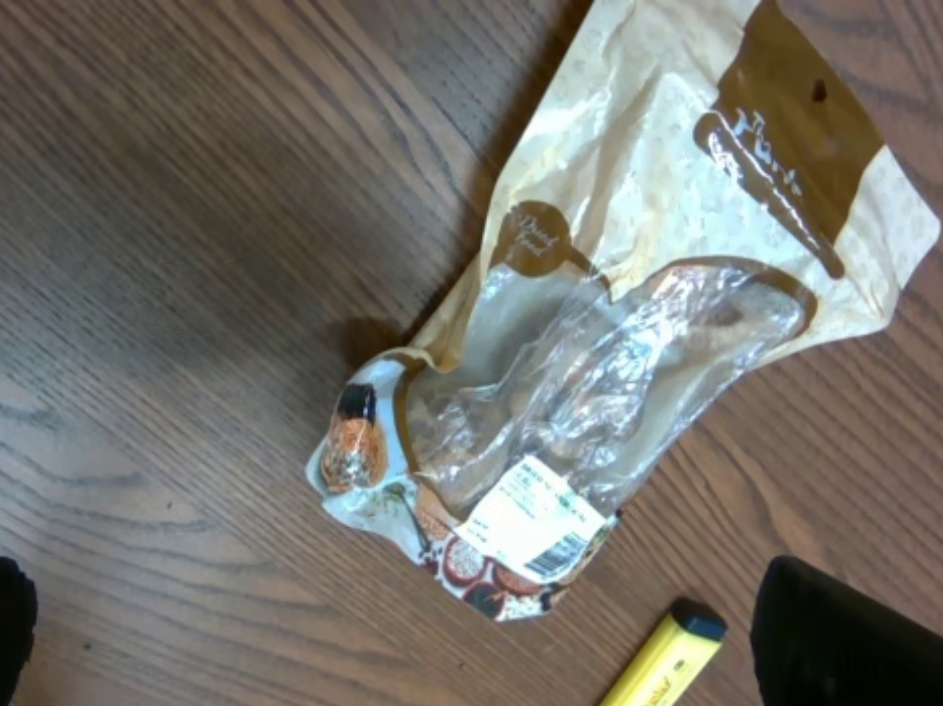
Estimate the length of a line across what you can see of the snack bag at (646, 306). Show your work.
True size ~ 21.9 cm
Endpoints: (459, 596), (813, 51)
Size in pixels = sqrt((813 - 459)**2 + (596 - 51)**2) = 650 px
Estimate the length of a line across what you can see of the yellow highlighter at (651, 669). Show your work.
True size ~ 2.6 cm
Endpoints: (634, 657), (681, 692)
Size in pixels = sqrt((681 - 634)**2 + (692 - 657)**2) = 59 px
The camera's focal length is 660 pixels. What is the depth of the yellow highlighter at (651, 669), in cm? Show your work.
Depth = focal length * true size / size in pixels = 660 * 2.6 / 59 = 29.1 cm
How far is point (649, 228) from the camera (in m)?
0.192
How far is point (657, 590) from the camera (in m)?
0.284
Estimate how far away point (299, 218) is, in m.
0.210
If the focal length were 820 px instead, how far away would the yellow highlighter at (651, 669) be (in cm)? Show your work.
Depth = focal length * true size / size in pixels = 820 * 2.6 / 59 = 36.1 cm
